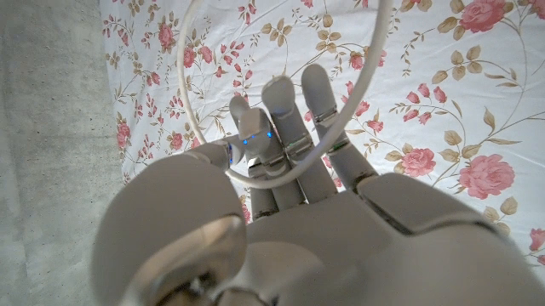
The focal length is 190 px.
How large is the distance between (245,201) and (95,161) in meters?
0.687

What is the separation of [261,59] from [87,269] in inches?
39.88

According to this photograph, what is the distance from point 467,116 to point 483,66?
0.228ft

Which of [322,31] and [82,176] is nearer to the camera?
[322,31]

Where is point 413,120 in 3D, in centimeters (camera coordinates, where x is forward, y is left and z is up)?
(33.1, -25.4, 6.1)

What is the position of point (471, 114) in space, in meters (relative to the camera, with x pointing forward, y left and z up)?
(0.301, -0.322, 0.064)

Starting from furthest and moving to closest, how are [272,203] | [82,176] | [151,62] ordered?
[82,176] → [151,62] → [272,203]

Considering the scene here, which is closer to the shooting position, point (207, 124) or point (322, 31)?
point (322, 31)

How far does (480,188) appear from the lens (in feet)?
0.992

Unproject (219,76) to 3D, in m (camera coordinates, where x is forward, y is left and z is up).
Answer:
(0.491, 0.127, 0.193)

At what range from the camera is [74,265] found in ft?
2.389

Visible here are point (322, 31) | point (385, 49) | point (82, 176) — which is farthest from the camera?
point (82, 176)

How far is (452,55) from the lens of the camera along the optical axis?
30.4cm

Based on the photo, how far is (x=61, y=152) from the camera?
653 millimetres

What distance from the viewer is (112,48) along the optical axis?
636mm

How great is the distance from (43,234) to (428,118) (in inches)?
43.98

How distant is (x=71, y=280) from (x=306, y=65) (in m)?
1.084

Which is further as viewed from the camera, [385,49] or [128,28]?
[128,28]

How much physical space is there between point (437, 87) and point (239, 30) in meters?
0.413

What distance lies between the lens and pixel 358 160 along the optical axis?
111mm

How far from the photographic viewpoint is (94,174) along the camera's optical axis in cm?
74.9

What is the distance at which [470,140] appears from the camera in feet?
0.996

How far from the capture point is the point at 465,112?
0.996 ft
